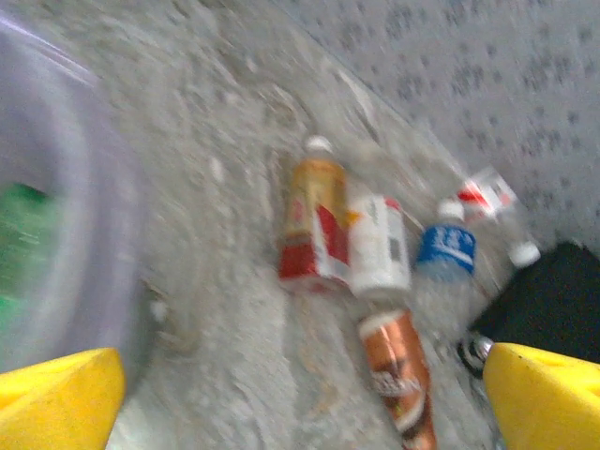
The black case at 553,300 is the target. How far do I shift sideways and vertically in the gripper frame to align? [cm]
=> right 27.9, down 17.4
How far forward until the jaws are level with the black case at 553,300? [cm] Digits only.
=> 25.7
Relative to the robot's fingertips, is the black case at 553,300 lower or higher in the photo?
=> higher
